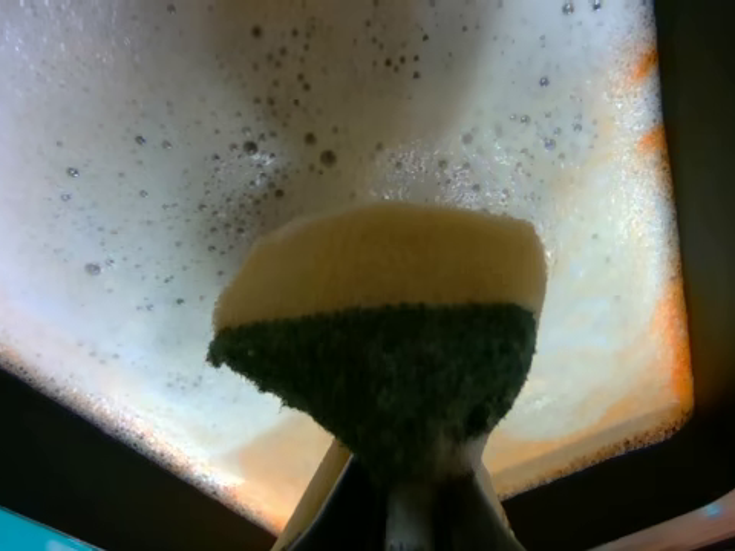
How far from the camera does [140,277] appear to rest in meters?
0.127

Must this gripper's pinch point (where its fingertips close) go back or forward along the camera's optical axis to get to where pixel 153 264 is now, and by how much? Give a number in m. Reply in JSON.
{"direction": "forward", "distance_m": 0.031}

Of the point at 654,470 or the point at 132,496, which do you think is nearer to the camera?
the point at 132,496

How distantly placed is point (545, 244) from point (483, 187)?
2.7 centimetres

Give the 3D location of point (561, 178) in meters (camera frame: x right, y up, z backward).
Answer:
(0.049, 0.025, -0.122)

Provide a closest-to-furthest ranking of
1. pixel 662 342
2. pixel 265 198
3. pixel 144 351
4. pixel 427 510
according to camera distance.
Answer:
pixel 427 510
pixel 265 198
pixel 144 351
pixel 662 342

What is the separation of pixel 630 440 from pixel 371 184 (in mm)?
160

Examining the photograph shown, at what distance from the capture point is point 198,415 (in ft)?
0.525

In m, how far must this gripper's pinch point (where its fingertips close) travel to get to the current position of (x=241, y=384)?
0.075

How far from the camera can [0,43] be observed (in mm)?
94

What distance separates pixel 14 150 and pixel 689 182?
5.97 inches

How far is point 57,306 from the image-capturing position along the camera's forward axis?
0.424ft

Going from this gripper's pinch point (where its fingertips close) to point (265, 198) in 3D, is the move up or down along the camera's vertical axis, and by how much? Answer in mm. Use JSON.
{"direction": "up", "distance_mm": 53}

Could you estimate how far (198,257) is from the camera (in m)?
0.126

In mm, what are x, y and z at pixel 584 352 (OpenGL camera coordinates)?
(73, -26, -162)

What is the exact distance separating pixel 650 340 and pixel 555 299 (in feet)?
0.147

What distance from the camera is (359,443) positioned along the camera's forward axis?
2.71 inches

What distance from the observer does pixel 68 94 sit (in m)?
0.100

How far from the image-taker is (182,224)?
0.120 m

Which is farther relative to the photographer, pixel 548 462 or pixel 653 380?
pixel 548 462

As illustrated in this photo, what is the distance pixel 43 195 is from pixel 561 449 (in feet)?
0.631

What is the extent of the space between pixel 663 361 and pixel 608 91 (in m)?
0.108

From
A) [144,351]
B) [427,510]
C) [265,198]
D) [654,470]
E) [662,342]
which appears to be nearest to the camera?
[427,510]

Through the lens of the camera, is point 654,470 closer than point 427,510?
No

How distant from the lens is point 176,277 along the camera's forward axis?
0.128 meters

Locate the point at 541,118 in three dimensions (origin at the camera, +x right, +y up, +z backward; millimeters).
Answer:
(40, 36, -112)

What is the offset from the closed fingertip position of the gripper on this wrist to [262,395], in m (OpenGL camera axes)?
(-0.040, -0.003, -0.064)
